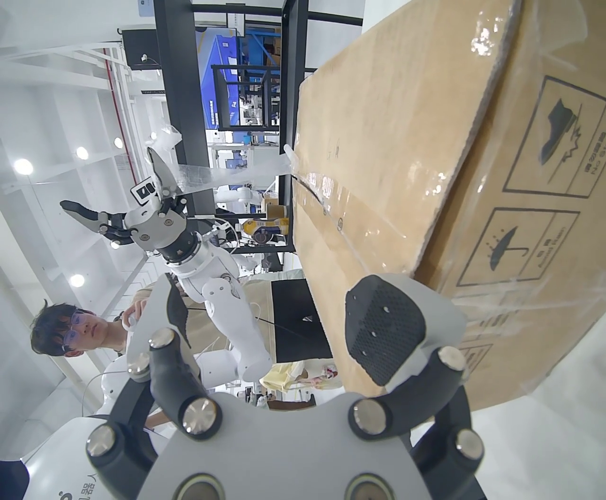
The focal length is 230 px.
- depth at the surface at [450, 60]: 3.1 inches
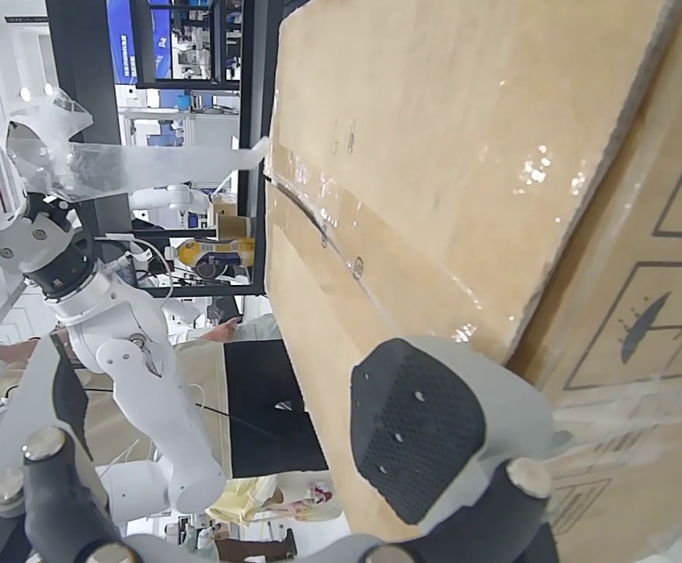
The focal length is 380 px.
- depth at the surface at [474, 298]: 4.5 inches
